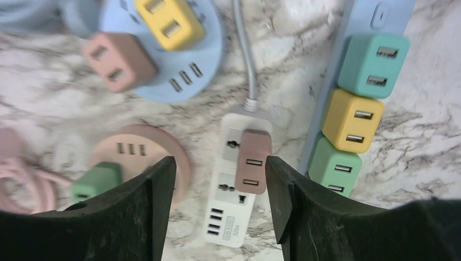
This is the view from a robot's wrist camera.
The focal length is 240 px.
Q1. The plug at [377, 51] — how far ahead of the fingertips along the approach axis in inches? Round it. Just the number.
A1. 2

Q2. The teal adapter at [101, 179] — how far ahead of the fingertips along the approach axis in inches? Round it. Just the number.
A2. 1

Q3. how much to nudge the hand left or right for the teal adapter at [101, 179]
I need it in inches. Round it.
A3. 5 to the left

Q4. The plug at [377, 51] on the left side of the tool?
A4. no

